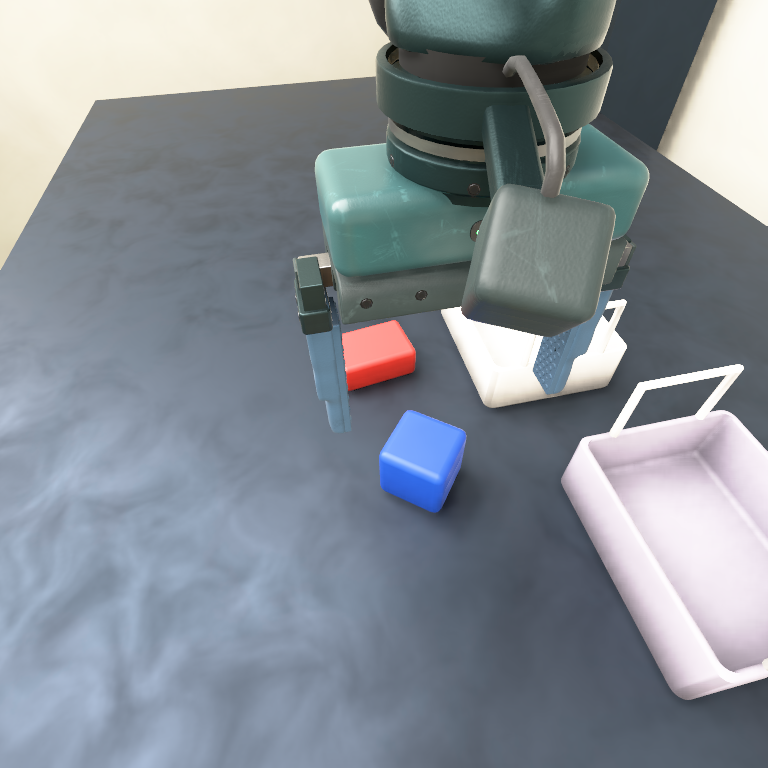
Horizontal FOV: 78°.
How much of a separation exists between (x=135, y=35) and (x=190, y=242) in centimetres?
138.9

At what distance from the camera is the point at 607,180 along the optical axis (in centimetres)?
15.6

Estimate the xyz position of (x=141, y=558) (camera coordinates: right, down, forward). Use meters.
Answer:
(-0.170, 0.122, 0.328)

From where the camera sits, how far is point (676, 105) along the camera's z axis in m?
1.149

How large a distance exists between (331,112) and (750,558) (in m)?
0.931

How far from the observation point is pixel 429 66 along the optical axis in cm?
12.7

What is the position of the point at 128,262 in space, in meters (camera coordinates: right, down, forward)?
(-0.311, -0.148, 0.572)

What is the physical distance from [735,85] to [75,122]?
1934 mm

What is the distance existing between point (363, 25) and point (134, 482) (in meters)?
1.788

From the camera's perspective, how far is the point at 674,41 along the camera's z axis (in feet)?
3.283

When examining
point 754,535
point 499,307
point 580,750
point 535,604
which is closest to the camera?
point 499,307

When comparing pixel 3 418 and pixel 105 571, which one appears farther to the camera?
pixel 3 418

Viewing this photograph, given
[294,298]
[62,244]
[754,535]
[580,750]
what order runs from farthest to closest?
[62,244] > [294,298] > [754,535] > [580,750]

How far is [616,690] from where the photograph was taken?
0.273 meters

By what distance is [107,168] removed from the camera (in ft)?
2.456

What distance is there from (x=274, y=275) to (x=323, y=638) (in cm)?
39.5

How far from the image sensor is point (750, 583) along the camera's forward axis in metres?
0.305

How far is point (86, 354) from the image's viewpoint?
0.466 metres

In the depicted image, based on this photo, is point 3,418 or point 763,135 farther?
point 763,135

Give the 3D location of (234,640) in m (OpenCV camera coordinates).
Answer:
(-0.093, 0.160, 0.293)

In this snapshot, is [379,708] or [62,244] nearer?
[379,708]

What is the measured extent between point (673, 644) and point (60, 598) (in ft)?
1.242

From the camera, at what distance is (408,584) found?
1.030 feet
